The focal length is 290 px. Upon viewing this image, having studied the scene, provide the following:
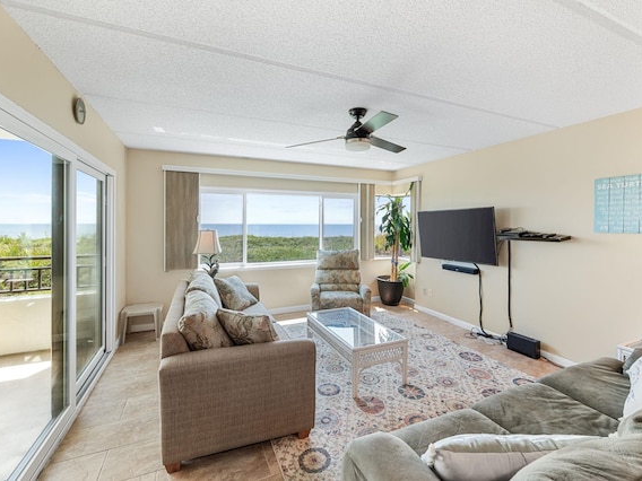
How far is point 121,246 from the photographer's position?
3.64 metres

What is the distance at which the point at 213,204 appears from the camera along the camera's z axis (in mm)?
4460

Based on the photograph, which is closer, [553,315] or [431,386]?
[431,386]

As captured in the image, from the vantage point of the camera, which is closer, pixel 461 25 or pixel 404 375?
pixel 461 25

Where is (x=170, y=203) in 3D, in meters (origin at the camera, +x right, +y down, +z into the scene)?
(-2.11, -0.51, 4.08)

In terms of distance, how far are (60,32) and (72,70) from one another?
468 millimetres

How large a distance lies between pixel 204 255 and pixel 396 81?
140 inches

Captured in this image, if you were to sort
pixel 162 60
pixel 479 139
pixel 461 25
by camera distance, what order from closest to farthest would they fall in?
pixel 461 25 < pixel 162 60 < pixel 479 139

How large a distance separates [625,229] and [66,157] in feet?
14.8

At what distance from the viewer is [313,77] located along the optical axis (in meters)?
2.05

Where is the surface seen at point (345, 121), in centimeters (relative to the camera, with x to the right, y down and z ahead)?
(24, -118, 292)

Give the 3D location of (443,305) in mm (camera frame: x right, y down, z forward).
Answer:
(1892, 1003, 4546)

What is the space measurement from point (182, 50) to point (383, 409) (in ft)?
9.42

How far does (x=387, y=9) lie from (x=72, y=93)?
2.30 meters

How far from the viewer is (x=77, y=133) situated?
2.25 m

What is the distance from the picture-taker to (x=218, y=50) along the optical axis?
1.75 metres

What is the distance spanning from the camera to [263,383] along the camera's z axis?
72.4 inches

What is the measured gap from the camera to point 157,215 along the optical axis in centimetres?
406

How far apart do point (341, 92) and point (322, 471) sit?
2.57 metres

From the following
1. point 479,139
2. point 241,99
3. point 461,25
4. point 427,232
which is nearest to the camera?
point 461,25

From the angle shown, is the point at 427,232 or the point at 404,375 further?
the point at 427,232

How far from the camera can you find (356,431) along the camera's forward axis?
2.07m

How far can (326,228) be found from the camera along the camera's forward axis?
5278mm
